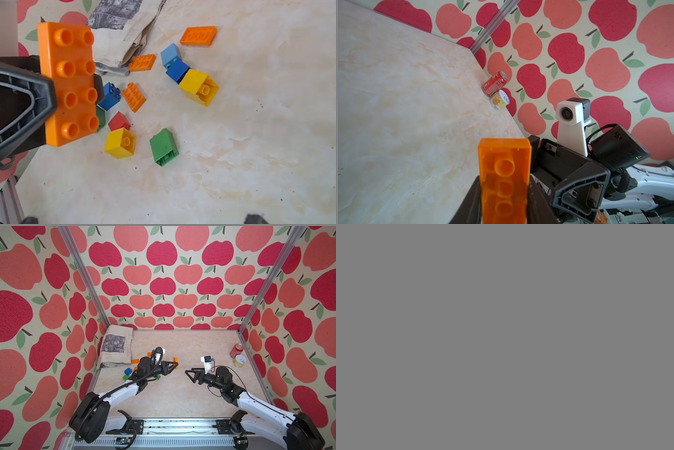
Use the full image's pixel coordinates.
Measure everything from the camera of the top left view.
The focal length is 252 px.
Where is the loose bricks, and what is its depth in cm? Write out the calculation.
Pixel: (120, 142)
Opposite edges: (117, 159), (125, 128)
Size in the image = √((125 - 117)² + (159 - 128)²) = 32 px
Physical size ≈ 4.9 cm
Depth = focal length × physical size / size in the image = 252 × 4.9 / 32 = 38.6 cm
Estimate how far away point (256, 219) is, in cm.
8.9
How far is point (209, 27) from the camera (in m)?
0.450
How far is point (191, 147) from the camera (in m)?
0.338
